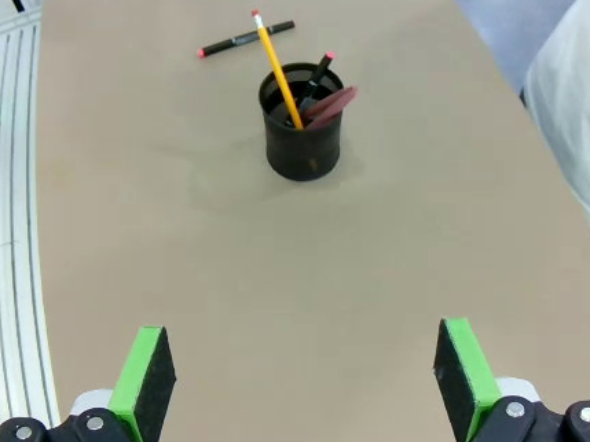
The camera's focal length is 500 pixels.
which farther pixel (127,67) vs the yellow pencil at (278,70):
pixel (127,67)
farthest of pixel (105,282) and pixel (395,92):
pixel (395,92)
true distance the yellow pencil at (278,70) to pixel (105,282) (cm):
27.7
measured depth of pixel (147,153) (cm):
55.6
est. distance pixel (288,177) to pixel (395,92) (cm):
17.6
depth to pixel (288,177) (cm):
53.3
